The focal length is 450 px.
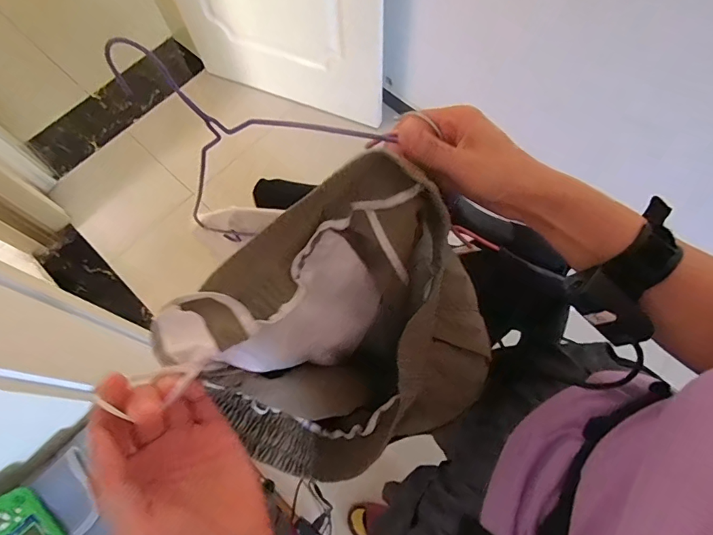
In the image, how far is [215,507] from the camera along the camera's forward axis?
273 mm

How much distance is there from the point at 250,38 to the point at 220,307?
167.4 cm

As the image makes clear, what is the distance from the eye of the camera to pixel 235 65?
6.059 ft

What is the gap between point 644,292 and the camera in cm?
34.8

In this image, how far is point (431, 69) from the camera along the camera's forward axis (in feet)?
5.267

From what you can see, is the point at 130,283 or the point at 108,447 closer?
the point at 108,447

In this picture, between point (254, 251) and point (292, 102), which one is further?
point (292, 102)

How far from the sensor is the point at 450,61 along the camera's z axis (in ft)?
5.128

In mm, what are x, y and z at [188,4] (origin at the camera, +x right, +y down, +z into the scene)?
(-614, -960, 1632)

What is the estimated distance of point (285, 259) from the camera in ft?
1.053

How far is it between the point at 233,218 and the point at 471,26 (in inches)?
48.89

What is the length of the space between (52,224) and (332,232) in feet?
5.741

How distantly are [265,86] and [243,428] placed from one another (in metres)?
1.769

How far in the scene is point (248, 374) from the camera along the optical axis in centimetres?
33.0

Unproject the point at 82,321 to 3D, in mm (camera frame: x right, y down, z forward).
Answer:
(-519, 102, 848)

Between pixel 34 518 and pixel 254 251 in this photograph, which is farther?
pixel 34 518

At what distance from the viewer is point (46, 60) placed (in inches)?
87.56

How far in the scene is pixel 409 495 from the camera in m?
0.865

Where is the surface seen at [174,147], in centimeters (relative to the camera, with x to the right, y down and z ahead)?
(-77.0, -50.8, 189.4)

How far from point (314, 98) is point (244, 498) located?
5.858ft

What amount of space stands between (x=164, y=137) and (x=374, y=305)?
1794 millimetres

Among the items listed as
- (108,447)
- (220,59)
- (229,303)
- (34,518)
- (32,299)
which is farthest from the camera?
(220,59)

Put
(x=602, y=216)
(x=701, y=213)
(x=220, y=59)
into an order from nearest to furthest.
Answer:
(x=602, y=216), (x=701, y=213), (x=220, y=59)
